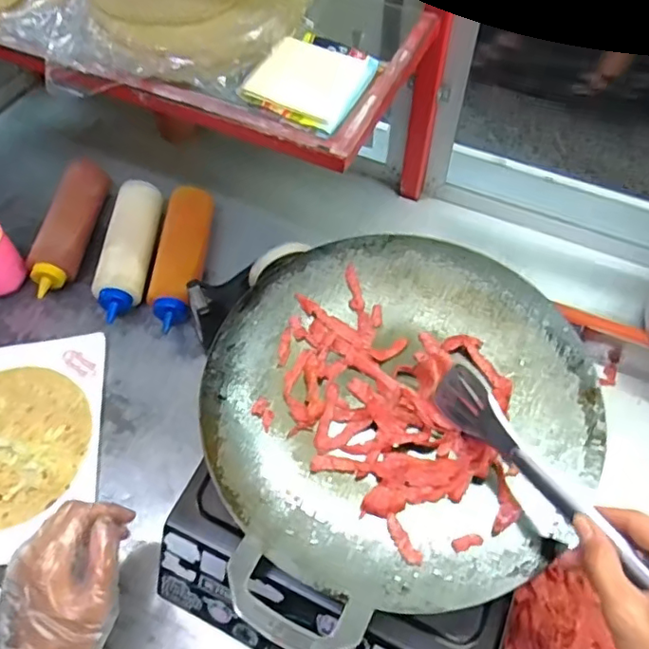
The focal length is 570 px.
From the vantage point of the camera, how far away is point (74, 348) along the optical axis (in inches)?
27.27

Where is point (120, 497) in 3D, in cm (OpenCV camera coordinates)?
(-21.4, 18.2, 60.0)

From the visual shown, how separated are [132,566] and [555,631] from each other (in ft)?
1.344

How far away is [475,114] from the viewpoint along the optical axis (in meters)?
2.575

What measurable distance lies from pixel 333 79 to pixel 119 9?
0.232 metres

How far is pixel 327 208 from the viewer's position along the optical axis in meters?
0.862

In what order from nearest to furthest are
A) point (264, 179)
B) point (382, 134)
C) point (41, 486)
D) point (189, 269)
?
point (41, 486) → point (189, 269) → point (382, 134) → point (264, 179)

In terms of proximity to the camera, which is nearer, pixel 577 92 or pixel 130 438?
pixel 130 438

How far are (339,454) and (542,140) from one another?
7.890 ft

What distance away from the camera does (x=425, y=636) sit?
0.438 metres

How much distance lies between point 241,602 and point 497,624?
19.9cm

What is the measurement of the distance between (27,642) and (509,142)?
8.380 feet

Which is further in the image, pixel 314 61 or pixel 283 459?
pixel 314 61

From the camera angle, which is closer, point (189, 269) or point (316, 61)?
point (316, 61)

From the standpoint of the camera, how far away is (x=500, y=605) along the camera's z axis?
445 millimetres

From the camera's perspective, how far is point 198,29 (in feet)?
1.775

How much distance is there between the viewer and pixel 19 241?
0.818m

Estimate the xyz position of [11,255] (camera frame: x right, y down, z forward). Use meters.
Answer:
(-0.400, -0.088, 0.730)

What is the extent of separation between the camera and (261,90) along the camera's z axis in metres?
0.509

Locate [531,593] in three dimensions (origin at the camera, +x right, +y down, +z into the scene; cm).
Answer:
(17.6, 22.8, 48.4)

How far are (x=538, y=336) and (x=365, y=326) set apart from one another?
15.8 cm

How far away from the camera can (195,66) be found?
1.736 feet

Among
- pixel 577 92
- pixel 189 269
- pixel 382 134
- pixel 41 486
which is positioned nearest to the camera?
pixel 41 486
